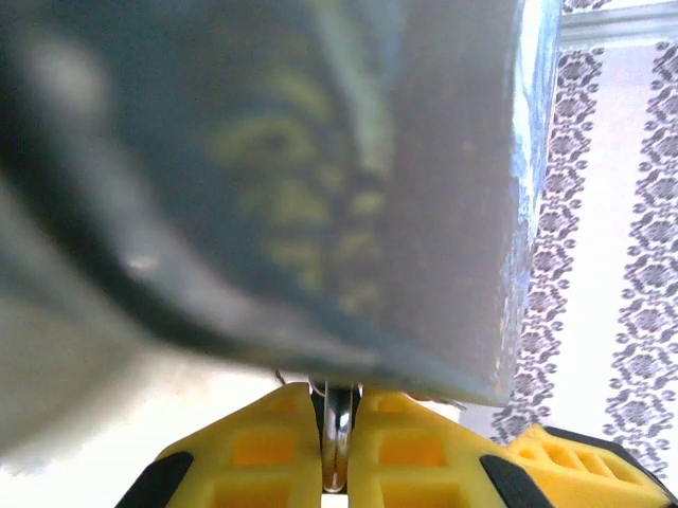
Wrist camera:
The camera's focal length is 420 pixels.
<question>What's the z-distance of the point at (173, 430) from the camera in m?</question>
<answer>About 0.113 metres.</answer>
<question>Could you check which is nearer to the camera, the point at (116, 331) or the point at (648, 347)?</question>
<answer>The point at (116, 331), I think.</answer>
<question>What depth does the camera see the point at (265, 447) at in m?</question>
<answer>Its depth is about 0.072 metres.</answer>
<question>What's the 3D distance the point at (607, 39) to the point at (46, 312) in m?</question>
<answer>Around 0.779 metres.</answer>
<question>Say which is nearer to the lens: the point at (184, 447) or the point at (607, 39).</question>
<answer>That would be the point at (184, 447).</answer>
